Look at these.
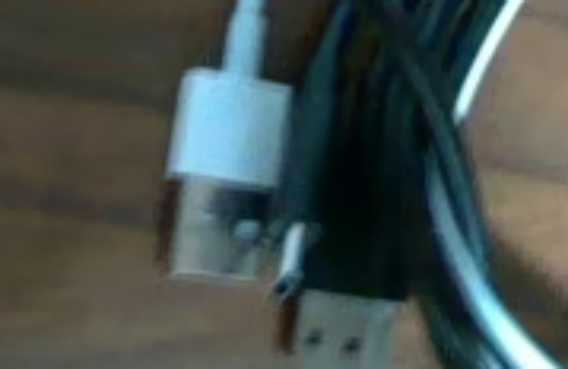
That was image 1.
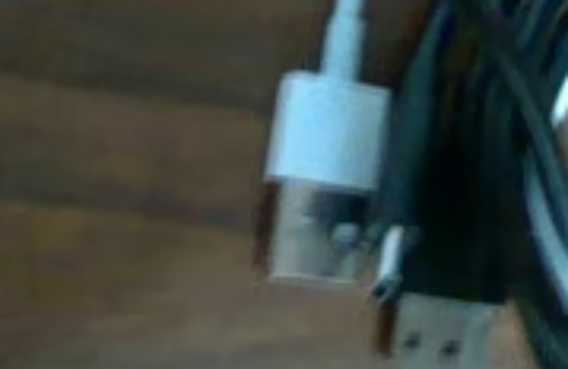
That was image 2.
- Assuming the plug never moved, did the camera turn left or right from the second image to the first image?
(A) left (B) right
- (B)
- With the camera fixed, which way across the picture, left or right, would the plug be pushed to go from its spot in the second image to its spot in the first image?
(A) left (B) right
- (A)
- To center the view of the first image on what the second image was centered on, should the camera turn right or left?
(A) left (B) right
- (A)
